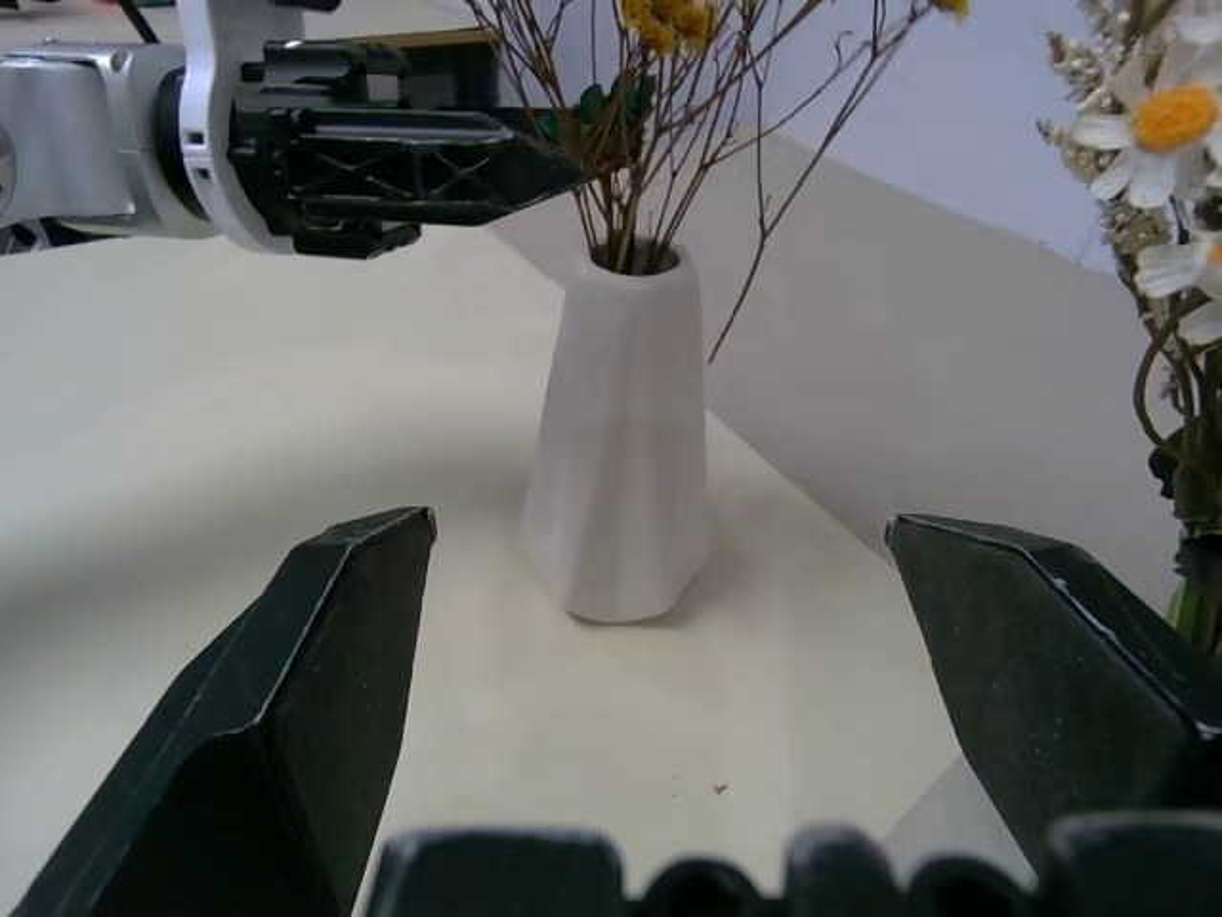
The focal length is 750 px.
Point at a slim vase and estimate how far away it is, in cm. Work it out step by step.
Pixel: (617, 497)
Edges: (538, 438), (702, 434)
Span in pixels = sqrt((702 - 538)**2 + (438 - 434)**2) = 164 px
Actual span ~ 6.1 cm
Depth = focal length * actual span / span in pixels = 750 * 6.1 / 164 = 27.9 cm
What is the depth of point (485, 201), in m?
0.210
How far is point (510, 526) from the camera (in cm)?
36.5
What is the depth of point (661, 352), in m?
0.245
